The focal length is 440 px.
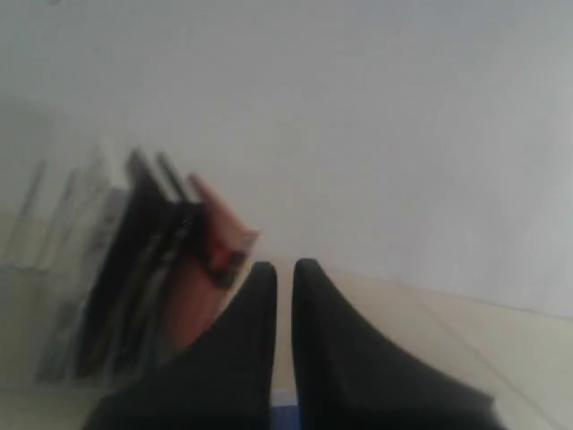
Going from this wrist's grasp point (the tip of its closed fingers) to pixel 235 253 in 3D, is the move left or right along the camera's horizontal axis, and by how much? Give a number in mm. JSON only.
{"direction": "left", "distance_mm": 45}

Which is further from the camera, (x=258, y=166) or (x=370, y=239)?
(x=370, y=239)

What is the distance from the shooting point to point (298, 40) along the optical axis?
705 mm

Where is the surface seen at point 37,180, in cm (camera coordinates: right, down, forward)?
(-35.2, -2.1, 63.3)

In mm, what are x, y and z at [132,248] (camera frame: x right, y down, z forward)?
(-140, 49, 406)

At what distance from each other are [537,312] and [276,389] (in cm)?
130.1

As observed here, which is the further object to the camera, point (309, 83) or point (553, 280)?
point (553, 280)

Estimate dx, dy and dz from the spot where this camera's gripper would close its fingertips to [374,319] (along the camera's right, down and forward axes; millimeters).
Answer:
(174, 211, 746)

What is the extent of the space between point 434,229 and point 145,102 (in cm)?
74.0

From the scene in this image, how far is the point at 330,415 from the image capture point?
0.060m

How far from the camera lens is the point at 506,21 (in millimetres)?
872

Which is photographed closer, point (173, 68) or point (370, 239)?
point (173, 68)

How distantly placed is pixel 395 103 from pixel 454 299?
652mm

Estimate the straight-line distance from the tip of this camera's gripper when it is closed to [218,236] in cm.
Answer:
29.6

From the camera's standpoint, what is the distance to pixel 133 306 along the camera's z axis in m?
0.423

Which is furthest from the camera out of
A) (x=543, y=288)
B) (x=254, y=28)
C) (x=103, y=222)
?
(x=543, y=288)

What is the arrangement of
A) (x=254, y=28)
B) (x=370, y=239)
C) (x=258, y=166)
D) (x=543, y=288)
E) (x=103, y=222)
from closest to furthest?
(x=103, y=222), (x=254, y=28), (x=258, y=166), (x=370, y=239), (x=543, y=288)

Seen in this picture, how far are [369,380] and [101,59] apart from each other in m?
0.634

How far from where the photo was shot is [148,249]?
1.307 feet

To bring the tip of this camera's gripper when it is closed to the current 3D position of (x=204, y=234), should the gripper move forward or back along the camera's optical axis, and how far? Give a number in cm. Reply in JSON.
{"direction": "forward", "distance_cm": 30.6}

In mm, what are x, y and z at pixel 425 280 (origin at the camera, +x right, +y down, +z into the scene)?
(367, 223, 1152)

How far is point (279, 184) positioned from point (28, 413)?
52.9 cm

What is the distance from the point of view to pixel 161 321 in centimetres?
44.9

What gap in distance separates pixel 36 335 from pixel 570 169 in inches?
50.58

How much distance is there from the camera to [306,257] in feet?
3.056

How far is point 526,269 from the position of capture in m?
1.341

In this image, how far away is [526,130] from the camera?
104.5 cm
